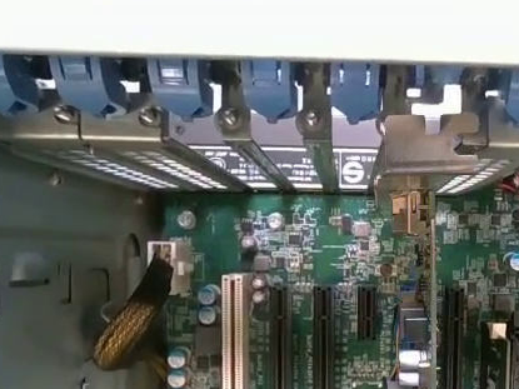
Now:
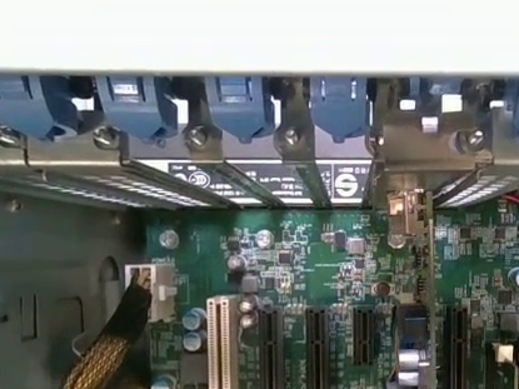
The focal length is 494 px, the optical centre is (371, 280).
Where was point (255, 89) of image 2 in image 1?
[283, 74]
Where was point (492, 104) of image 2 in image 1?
[487, 94]
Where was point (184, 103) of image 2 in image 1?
[218, 87]
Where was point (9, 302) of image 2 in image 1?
[50, 266]
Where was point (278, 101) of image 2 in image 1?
[301, 87]
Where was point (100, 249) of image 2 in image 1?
[125, 226]
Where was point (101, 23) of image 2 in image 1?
[170, 15]
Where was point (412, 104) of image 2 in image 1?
[417, 92]
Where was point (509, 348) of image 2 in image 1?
[502, 325]
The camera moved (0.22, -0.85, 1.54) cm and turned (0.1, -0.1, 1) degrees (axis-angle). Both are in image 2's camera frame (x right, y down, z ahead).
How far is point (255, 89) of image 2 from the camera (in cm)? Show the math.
In image 1: (283, 74)
Lens distortion: small
With the camera's turn undone = (283, 74) rotated by (-0.1, 0.1, -1) degrees = (280, 77)
Parallax in x = 280 - 255 = 25 px
Pixels from centre = 280 - 371 = -91 px
Depth = (focal length * move right - pixels from centre * move ahead) / parallax = (494 * 0.22 - (-91) * 1.54) / 25 = (108.68 - (-140.14)) / 25 = 248.82 / 25 = 10.0 cm
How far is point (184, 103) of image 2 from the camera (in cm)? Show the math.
In image 1: (218, 87)
Lens distortion: small
With the camera's turn undone = (218, 87) rotated by (-0.1, 0.1, -1) degrees = (216, 91)
Parallax in x = 216 - 184 = 32 px
Pixels from centre = 216 - 371 = -155 px
Depth = (focal length * move right - pixels from centre * move ahead) / parallax = (494 * 0.22 - (-155) * 1.54) / 32 = (108.68 - (-238.7)) / 32 = 347.38 / 32 = 10.9 cm
